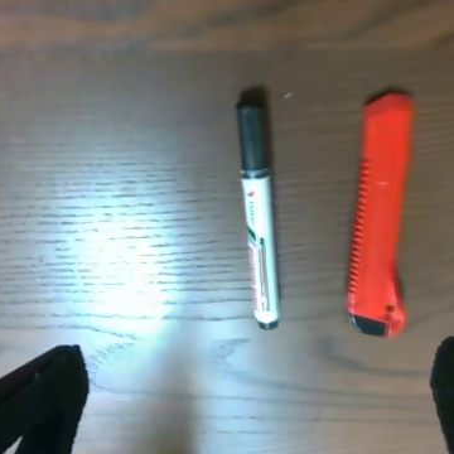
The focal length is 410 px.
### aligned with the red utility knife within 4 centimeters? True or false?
False

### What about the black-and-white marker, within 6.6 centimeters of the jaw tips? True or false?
False

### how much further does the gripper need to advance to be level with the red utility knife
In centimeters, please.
14.0 centimeters

